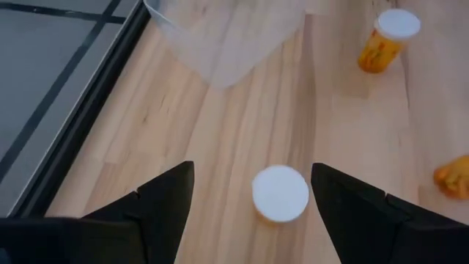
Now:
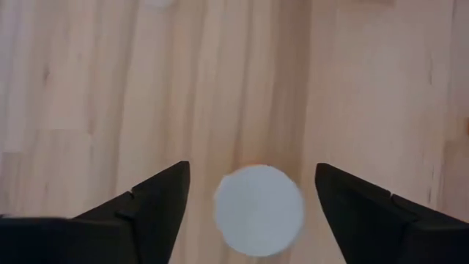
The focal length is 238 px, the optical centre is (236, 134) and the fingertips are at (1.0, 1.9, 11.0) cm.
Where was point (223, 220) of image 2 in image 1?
[258, 195]
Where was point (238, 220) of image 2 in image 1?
[267, 196]
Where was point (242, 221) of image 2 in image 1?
[270, 196]
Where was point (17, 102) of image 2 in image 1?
[123, 133]
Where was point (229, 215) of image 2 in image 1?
[262, 192]
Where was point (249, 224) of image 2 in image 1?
[274, 199]
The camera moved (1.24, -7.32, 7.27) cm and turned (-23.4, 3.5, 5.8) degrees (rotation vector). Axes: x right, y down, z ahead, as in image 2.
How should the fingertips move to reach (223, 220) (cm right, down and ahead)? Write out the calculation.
Same point in image 1: (258, 195)
Lens distortion: small
Without the rotation = (258, 195) rotated by (23.4, -3.5, -5.8) degrees = (244, 95)
Parallax in y = 95 - 220 = -125 px
Pixels from centre = 95 - 134 = -39 px
Depth = (focal length * move down - pixels from centre * move ahead) / parallax = (238 * (-7.32) - (-39) * 7.27) / (-125) = (-1742.16 - (-283.53)) / (-125) = -1458.63 / (-125) = 11.7 cm
Right of the camera = (x - centre x) * depth / focal length = (223 - 236) * 11.7 / 238 = -0.6 cm
Down from the camera = (y - centre y) * depth / focal length = (220 - 134) * 11.7 / 238 = 4.2 cm
Offset = (right, down, depth) - fingertips = (-0.6, 4.2, 11.7) - (1.0, 1.9, 11.0) = (-1.6, 2.3, 0.7) cm
Between the fingers? no
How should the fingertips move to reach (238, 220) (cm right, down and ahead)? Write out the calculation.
Same point in image 1: (267, 196)
Lens distortion: small
Without the rotation = (267, 196) rotated by (23.4, -3.5, -5.8) degrees = (253, 95)
Parallax in y = 95 - 220 = -125 px
Pixels from centre = 95 - 134 = -39 px
Depth = (focal length * move down - pixels from centre * move ahead) / parallax = (238 * (-7.32) - (-39) * 7.27) / (-125) = (-1742.16 - (-283.53)) / (-125) = -1458.63 / (-125) = 11.7 cm
Right of the camera = (x - centre x) * depth / focal length = (238 - 236) * 11.7 / 238 = 0.1 cm
Down from the camera = (y - centre y) * depth / focal length = (220 - 134) * 11.7 / 238 = 4.2 cm
Offset = (right, down, depth) - fingertips = (0.1, 4.2, 11.7) - (1.0, 1.9, 11.0) = (-0.9, 2.3, 0.7) cm
Between the fingers? no
